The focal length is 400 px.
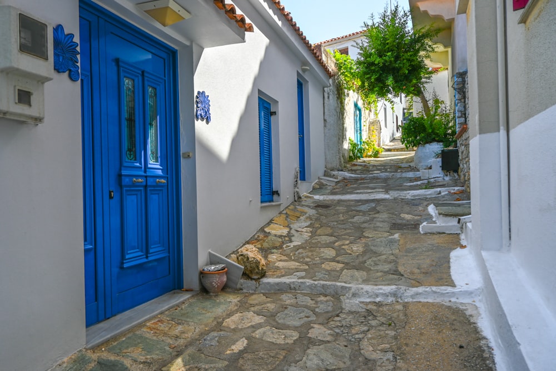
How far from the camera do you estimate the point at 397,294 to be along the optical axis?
356 centimetres

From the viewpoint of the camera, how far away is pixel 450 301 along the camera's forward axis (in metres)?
3.37

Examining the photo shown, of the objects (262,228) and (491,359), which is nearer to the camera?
(491,359)

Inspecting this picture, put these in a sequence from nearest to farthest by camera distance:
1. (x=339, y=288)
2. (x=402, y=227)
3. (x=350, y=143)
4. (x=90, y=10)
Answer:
(x=90, y=10), (x=339, y=288), (x=402, y=227), (x=350, y=143)

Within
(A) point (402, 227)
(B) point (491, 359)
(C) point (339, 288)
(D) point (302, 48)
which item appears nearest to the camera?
(B) point (491, 359)

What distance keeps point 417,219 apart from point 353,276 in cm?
216

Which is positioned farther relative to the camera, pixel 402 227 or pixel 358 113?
pixel 358 113

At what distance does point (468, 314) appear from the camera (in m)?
3.09

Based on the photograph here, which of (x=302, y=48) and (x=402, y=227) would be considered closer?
(x=402, y=227)

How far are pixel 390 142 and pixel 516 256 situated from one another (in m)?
25.3

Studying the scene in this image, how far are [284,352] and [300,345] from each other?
0.16 m

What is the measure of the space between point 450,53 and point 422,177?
4.72 m

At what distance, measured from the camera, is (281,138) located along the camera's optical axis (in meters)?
6.78

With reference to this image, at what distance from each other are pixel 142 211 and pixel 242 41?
204 cm

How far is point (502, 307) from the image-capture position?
245cm

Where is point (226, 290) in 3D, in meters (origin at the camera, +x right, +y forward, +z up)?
(-0.53, 4.11, -1.08)

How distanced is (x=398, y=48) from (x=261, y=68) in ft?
20.6

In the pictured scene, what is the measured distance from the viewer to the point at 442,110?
10.6 m

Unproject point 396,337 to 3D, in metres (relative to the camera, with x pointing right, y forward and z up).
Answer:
(0.86, 2.90, -1.10)

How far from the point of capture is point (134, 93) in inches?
140

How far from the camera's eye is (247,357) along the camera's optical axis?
2.73m

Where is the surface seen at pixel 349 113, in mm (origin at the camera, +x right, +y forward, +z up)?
(2324, 13062, 2333)

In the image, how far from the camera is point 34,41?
2215mm
